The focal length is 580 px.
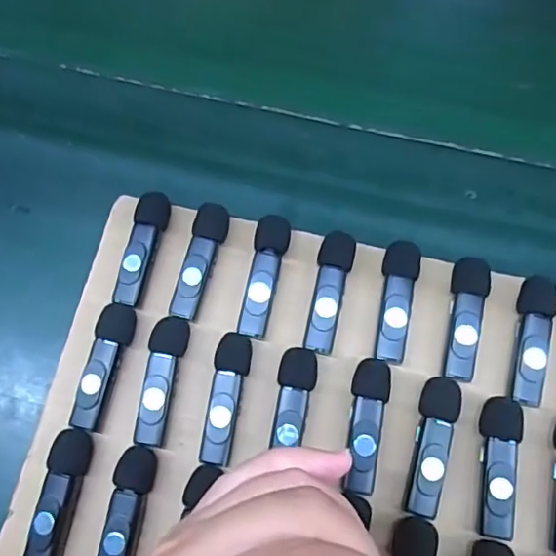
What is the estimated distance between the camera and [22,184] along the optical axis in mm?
340

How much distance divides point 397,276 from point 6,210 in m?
0.227

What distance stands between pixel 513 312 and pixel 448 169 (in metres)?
0.093

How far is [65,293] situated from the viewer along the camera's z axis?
0.320m

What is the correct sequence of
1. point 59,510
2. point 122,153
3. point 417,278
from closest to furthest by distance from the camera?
1. point 59,510
2. point 417,278
3. point 122,153

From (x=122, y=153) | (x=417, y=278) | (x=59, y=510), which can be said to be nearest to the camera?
(x=59, y=510)

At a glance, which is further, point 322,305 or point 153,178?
point 153,178

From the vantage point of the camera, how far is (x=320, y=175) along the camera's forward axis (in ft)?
1.122

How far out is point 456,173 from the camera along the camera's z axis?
34.7 cm

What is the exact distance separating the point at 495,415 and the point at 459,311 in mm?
53

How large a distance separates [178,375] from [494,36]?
1.245 ft

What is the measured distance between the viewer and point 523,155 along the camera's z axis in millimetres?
359

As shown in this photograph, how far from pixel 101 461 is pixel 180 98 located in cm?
22.5

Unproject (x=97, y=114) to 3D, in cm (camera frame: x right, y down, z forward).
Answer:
(-11.3, -10.2, 36.1)

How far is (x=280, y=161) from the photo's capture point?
0.345 meters

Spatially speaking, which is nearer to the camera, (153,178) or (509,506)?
(509,506)

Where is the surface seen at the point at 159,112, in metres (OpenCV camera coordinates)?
(-0.075, -0.104, 0.363)

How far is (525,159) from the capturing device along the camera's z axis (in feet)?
1.173

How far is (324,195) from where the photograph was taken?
1.108ft

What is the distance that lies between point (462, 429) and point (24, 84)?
330 mm

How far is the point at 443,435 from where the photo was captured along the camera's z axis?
0.930 ft

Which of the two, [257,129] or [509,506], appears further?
[257,129]

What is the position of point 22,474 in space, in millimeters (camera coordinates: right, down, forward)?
(-128, 99, 290)
